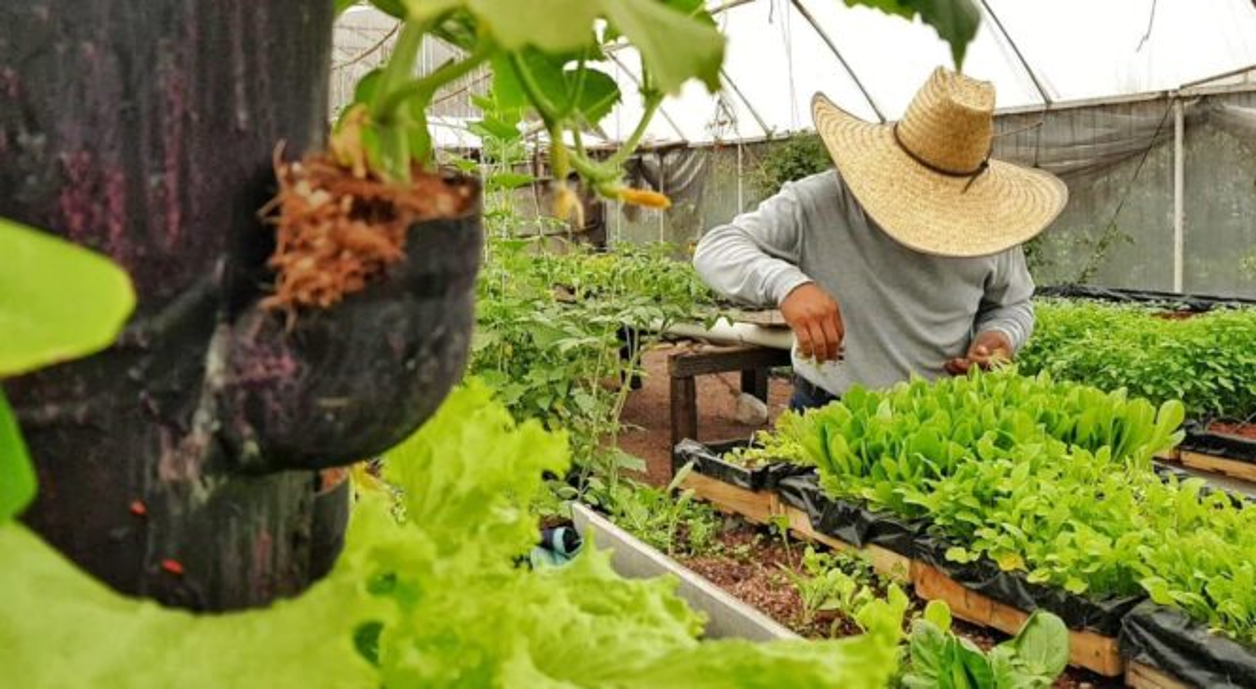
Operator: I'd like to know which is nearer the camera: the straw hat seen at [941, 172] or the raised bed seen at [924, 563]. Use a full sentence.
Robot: Of the straw hat seen at [941, 172] and the raised bed seen at [924, 563], the lower depth value goes to the raised bed.
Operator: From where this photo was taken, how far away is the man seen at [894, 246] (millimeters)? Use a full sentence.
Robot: Looking through the camera, the man seen at [894, 246] is about 3511 mm away.
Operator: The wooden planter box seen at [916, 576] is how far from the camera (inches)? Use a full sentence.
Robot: The camera is separated from the wooden planter box seen at [916, 576] by 101.9 in.
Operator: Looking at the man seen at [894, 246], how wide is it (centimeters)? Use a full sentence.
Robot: The physical width of the man seen at [894, 246] comes out to 59.0 cm.
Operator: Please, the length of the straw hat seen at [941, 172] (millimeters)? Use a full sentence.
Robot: Measured along its longest side, the straw hat seen at [941, 172] is about 507 mm.
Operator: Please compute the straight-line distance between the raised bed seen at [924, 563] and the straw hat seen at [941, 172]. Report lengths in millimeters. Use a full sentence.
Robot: In the real scene, the raised bed seen at [924, 563] and the straw hat seen at [941, 172] are separated by 1076 mm, point to point.
